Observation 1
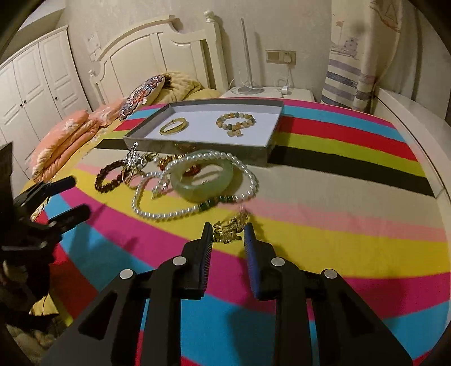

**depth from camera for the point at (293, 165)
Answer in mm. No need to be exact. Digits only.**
217

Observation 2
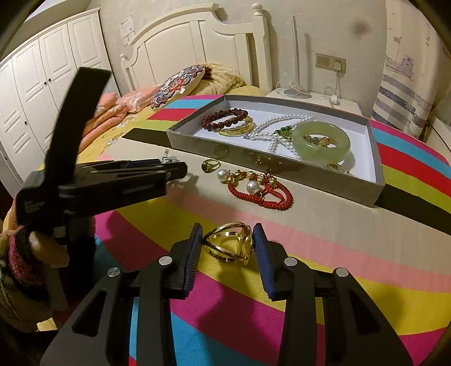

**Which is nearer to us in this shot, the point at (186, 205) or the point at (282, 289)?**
point at (282, 289)

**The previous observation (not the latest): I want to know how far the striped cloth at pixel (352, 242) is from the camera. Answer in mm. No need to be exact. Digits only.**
132

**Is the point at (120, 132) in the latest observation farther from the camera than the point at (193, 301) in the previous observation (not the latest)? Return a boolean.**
True

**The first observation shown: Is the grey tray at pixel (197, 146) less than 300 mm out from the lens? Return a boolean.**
True

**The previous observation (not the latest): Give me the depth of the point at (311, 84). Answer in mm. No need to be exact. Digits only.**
819

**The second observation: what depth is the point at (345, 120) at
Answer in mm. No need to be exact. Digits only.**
229

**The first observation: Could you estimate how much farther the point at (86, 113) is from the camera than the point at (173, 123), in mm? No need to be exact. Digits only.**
558

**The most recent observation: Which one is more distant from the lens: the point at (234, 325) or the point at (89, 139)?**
point at (89, 139)

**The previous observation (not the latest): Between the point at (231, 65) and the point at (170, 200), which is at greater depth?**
point at (231, 65)

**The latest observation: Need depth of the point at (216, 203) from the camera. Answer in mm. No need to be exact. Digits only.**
176

